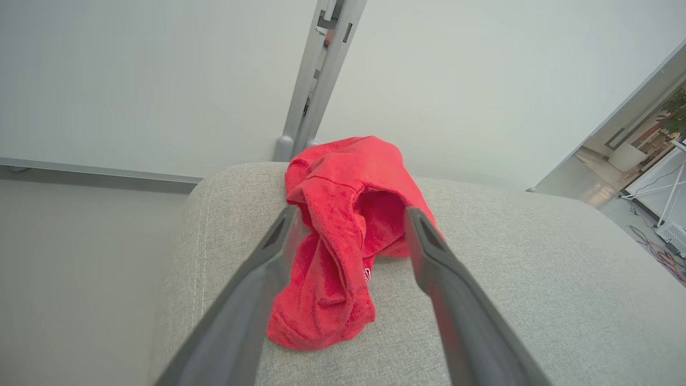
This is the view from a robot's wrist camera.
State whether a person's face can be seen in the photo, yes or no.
No, there is no person's face in view.
Out of the seat at 508,279 and the garment at 343,241, which one is the farther away? Answer in a sentence.
Of the pair the seat at 508,279 and the garment at 343,241, the one farther out is the seat.
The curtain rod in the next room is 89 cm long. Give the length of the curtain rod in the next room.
89 cm
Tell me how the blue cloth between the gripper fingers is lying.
The cloth is red, not blue, and it lies crumpled on a light grey surface.
I'd like the distance from the camera to pixel 479,112. (Unit: mm) Answer in a sentence.
Looking through the camera, pixel 479,112 is about 708 millimetres away.
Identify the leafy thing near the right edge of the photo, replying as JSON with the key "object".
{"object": "plant"}
